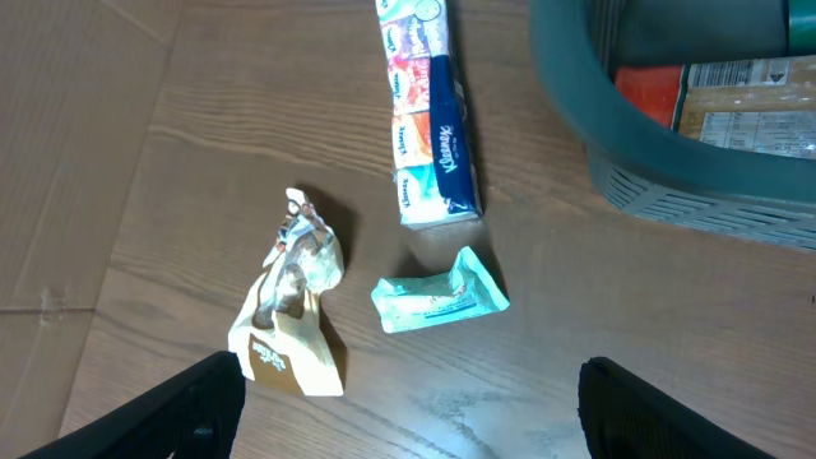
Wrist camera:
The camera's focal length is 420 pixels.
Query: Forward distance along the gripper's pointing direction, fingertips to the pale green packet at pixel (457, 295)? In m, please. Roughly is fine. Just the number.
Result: 0.23
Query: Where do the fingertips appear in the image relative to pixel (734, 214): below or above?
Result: below
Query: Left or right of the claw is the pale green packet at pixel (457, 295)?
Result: right
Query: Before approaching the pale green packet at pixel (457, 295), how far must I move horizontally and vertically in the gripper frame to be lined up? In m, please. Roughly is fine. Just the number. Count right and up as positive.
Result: (0.04, -0.14)
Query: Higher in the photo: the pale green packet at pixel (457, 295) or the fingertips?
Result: the pale green packet at pixel (457, 295)
